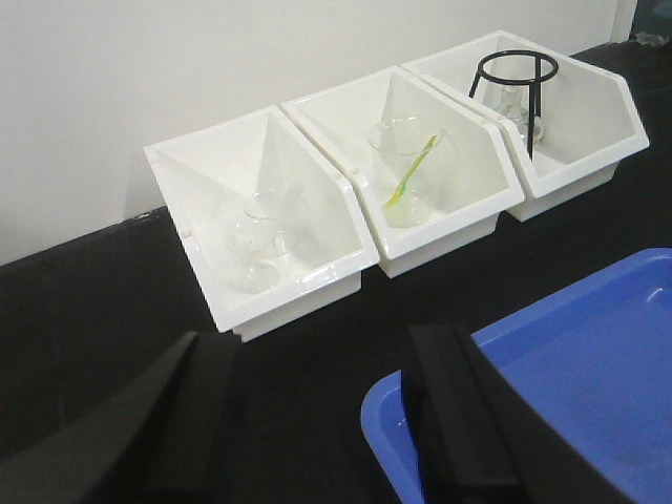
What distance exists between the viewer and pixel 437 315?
477 millimetres

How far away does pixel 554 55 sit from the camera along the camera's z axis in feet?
1.96

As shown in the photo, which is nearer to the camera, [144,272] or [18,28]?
[18,28]

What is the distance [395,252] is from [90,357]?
304mm

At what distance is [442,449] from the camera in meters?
0.09

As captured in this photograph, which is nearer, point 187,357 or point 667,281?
point 187,357

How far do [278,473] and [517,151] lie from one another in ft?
1.16

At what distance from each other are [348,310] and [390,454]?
6.30 inches

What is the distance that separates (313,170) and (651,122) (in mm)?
465

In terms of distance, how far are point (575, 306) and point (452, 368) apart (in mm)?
378

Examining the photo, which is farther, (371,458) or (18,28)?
(18,28)

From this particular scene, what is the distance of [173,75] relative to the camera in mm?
581

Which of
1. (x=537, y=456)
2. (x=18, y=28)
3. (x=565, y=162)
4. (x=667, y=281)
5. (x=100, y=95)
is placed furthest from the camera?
(x=565, y=162)

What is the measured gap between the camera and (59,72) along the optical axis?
532mm

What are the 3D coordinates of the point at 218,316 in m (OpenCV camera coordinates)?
(-0.087, 0.070, 0.425)

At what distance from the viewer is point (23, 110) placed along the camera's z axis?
53.6 centimetres

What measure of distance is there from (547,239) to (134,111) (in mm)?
467

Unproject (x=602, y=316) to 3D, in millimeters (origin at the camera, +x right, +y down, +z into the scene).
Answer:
(239, 73, 449)

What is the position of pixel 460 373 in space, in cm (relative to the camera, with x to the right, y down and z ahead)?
(2.7, 2.8, 10.4)

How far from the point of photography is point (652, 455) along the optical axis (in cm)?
36.3

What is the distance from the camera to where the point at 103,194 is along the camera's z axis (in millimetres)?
624

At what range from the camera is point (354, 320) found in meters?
0.48

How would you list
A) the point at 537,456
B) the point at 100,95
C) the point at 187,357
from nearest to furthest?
the point at 537,456 → the point at 187,357 → the point at 100,95
